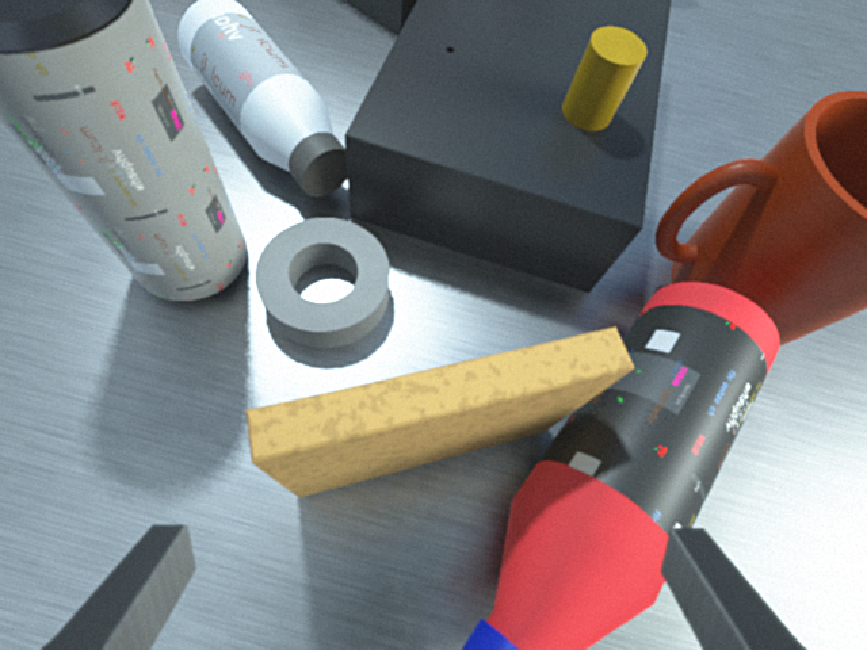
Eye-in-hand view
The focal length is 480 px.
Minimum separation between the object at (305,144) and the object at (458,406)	0.128 metres
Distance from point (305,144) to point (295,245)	0.050 metres
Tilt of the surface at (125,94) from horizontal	90°
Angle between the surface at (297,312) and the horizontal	0°
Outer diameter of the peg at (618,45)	0.024 metres
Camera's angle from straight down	26°
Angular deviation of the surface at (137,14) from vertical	0°
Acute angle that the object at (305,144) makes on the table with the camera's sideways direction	53°
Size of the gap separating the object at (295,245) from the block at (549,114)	0.016 metres
